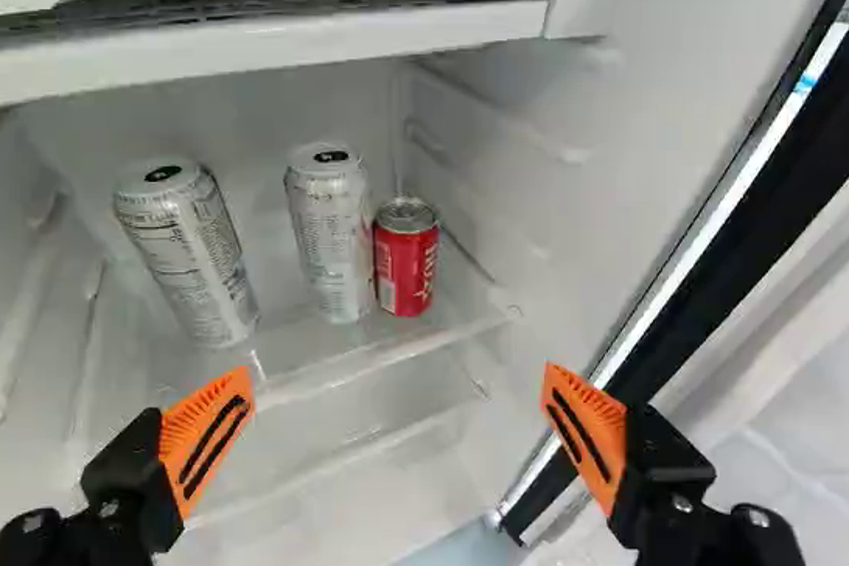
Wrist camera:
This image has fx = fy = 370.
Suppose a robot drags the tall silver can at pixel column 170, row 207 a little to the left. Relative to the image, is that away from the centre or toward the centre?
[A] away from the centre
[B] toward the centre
A
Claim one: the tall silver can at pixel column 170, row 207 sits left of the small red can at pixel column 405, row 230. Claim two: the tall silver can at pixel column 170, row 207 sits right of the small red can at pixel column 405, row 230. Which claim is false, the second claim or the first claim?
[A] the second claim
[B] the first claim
A
